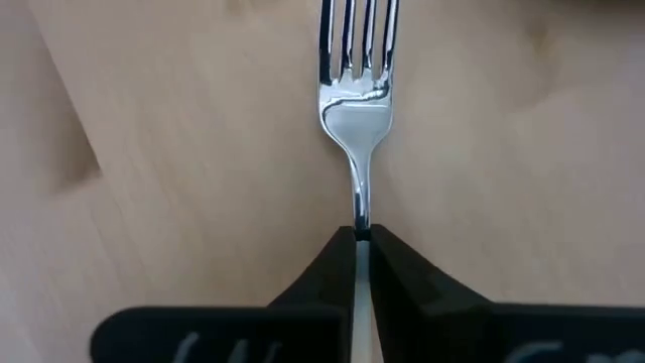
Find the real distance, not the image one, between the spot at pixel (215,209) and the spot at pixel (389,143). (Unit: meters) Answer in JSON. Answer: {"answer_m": 0.071}
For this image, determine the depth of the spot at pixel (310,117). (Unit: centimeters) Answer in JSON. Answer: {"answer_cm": 12.5}
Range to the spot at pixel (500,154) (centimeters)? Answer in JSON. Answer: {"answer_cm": 12.4}
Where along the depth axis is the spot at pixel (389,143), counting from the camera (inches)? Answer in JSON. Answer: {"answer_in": 4.9}
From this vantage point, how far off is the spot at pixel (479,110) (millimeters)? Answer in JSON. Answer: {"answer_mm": 124}
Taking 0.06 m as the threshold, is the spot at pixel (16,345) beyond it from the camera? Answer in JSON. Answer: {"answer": true}
